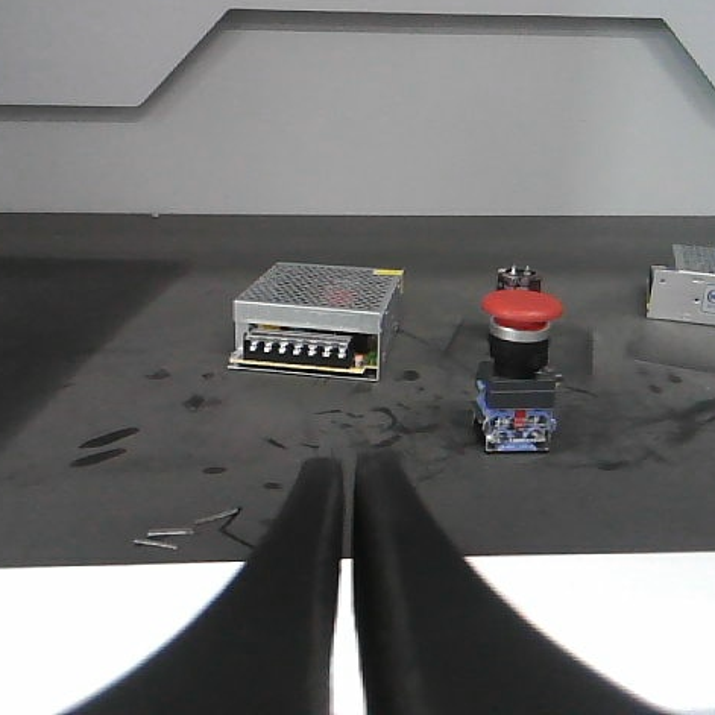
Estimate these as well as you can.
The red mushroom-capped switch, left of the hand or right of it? Right
